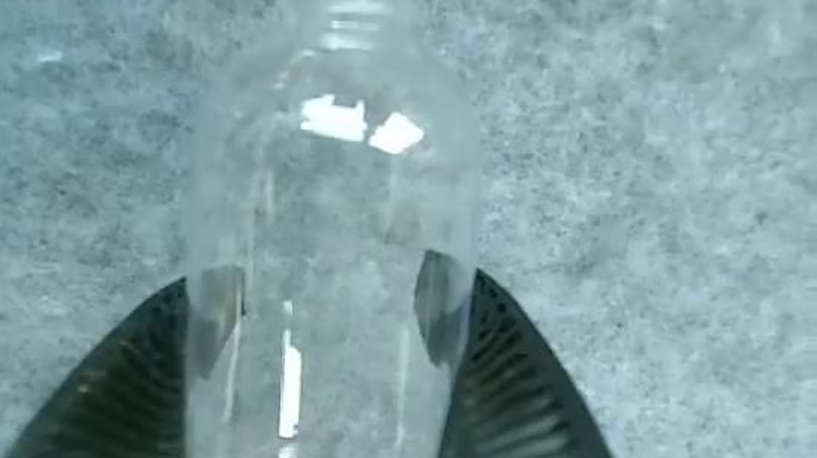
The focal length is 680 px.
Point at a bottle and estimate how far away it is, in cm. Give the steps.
Pixel: (329, 228)
Endpoints: (190, 212), (475, 214)
Size in the image = √((475 − 190)² + (214 − 212)²) = 285 px
Physical size ≈ 5.9 cm
Distance from the camera = focal length × physical size ÷ size in the image = 680 × 5.9 ÷ 285 = 14.1 cm
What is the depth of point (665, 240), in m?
0.148
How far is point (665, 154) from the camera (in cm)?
14.5
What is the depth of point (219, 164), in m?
0.132
